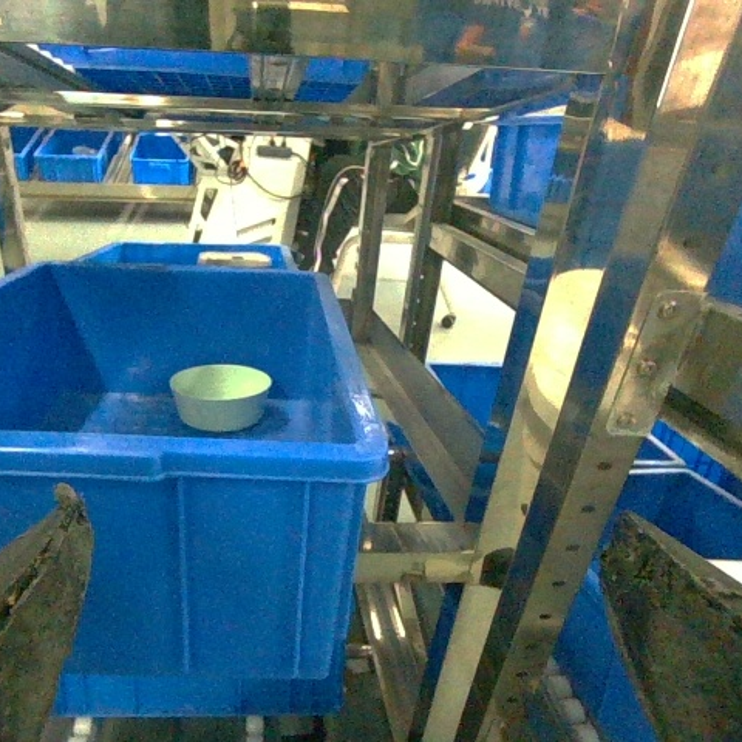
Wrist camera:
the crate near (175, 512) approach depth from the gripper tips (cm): 17.0
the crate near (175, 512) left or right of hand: left
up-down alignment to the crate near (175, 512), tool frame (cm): down: 15.2
